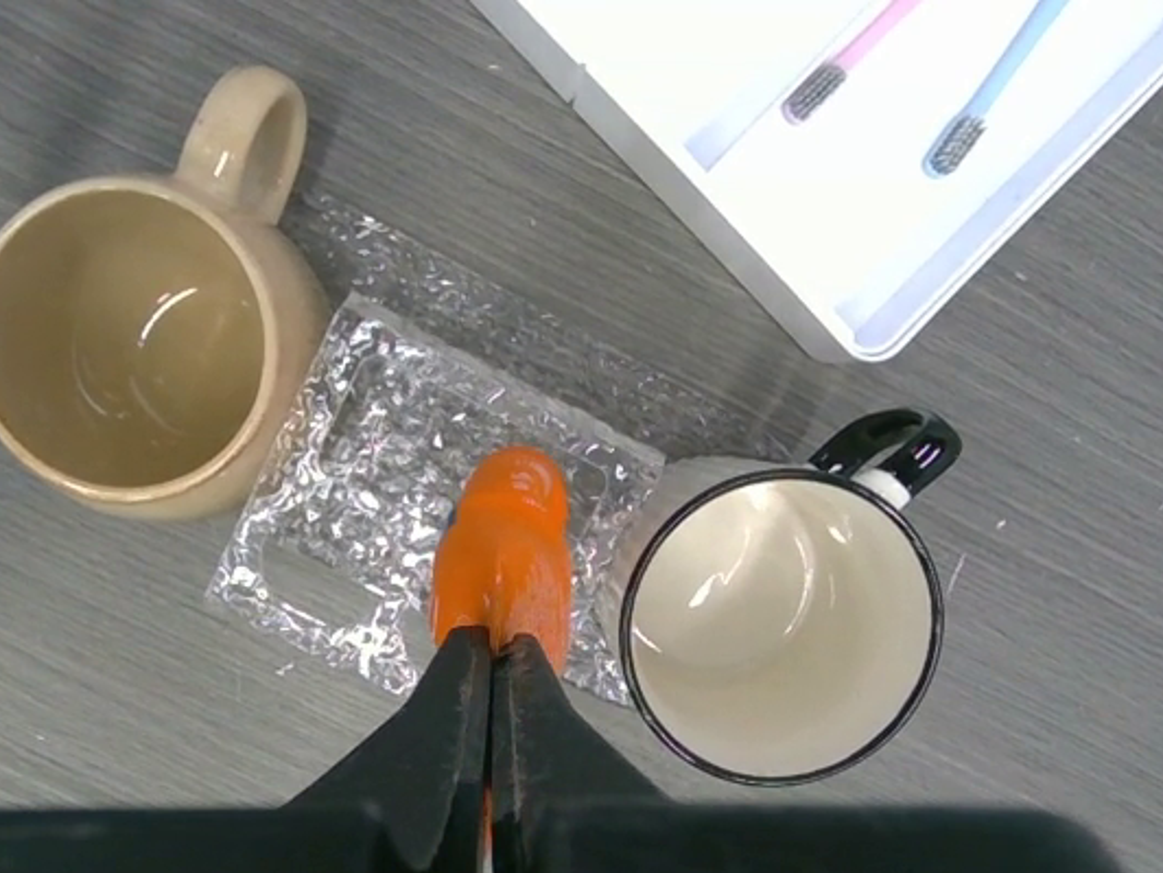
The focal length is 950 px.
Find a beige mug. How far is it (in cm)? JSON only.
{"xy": [147, 316], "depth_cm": 31.8}
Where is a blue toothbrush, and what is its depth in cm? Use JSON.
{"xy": [965, 130], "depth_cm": 32.2}
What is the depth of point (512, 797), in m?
0.083
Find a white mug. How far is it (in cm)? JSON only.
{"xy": [772, 596], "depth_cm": 34.7}
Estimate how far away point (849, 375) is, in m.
0.348
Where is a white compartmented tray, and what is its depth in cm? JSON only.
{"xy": [855, 239], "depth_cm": 33.9}
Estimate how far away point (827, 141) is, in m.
0.333
